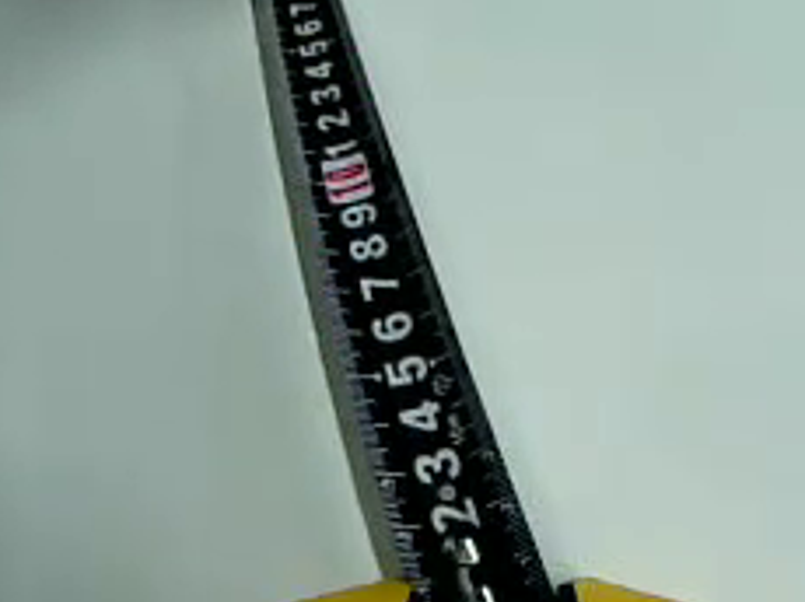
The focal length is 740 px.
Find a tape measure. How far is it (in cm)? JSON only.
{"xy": [453, 533], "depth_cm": 11.6}
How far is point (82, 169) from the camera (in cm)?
18.5
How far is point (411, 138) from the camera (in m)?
0.20
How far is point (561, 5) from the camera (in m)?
0.23
